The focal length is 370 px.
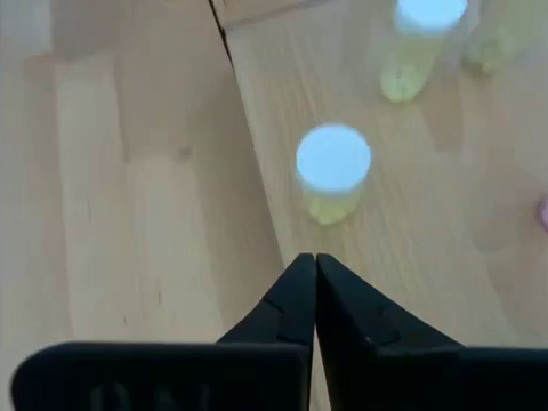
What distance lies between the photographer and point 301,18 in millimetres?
225

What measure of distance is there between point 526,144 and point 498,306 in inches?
3.36

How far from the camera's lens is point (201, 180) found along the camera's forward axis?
9.89 inches

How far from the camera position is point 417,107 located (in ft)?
0.66

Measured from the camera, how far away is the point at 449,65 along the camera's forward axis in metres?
0.20

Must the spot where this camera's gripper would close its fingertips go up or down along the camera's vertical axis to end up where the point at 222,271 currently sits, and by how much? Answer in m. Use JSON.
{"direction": "down", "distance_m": 0.021}

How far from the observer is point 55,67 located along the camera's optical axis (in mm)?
294

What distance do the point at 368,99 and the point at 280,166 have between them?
62 millimetres

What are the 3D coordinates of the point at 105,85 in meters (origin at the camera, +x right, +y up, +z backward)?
(-0.129, 0.092, -0.284)

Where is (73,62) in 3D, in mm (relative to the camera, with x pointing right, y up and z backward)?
(-159, 113, -294)

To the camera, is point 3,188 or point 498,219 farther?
point 3,188

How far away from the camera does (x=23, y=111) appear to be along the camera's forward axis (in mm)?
285

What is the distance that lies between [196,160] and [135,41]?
12.0 cm

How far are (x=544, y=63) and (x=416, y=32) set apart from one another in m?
0.11

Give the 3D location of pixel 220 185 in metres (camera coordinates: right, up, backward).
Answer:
(-0.035, 0.013, -0.249)

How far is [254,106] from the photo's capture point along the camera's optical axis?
211 millimetres

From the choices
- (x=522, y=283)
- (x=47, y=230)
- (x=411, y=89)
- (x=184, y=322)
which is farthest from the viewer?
(x=47, y=230)

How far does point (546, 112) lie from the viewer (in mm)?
191

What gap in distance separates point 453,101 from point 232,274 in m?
0.16

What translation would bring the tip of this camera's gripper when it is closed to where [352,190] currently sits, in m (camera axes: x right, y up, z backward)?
(0.015, 0.026, -0.021)

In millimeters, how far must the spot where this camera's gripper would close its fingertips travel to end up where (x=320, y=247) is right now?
75

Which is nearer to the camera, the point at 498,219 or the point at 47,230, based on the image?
the point at 498,219

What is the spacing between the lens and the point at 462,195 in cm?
18.4

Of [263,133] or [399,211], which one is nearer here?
[399,211]

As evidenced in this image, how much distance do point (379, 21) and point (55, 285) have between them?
0.860ft

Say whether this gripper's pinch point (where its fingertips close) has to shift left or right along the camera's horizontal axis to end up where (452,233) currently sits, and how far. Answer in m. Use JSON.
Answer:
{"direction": "right", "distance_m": 0.075}

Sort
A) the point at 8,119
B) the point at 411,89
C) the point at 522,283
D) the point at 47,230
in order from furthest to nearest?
the point at 8,119, the point at 47,230, the point at 411,89, the point at 522,283
